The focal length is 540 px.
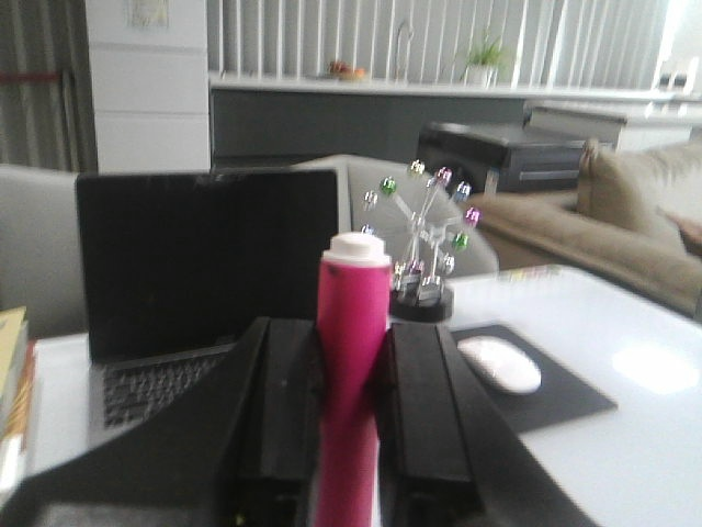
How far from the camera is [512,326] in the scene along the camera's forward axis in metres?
0.77

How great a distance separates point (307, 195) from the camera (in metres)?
0.68

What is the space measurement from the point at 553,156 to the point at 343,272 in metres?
2.11

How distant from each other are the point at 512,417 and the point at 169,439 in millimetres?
548

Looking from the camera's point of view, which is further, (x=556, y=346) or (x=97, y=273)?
(x=556, y=346)

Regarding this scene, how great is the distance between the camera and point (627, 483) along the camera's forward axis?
0.49 metres

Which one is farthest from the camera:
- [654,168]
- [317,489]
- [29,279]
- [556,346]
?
[654,168]

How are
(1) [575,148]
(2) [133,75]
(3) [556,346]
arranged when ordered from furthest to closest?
(2) [133,75] → (1) [575,148] → (3) [556,346]

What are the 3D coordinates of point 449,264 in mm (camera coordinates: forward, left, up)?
(779, -141, -36)

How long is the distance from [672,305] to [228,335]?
3.392ft

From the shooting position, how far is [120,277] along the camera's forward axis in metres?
0.60

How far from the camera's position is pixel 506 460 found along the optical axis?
0.08 meters

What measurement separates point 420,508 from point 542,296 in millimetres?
853

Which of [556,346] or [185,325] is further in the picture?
[556,346]

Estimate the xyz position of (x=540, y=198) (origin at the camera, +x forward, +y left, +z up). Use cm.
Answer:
(195.2, -68.1, 14.8)

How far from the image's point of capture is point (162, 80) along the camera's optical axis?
9.700 feet

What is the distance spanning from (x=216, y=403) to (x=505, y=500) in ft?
0.14

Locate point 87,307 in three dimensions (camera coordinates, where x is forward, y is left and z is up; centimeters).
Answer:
(58.9, 28.8, -7.5)

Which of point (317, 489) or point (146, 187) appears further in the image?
point (146, 187)

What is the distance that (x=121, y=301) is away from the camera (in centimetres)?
60.2

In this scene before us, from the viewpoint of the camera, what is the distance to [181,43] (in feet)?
9.61

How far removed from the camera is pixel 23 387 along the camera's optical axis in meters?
0.51
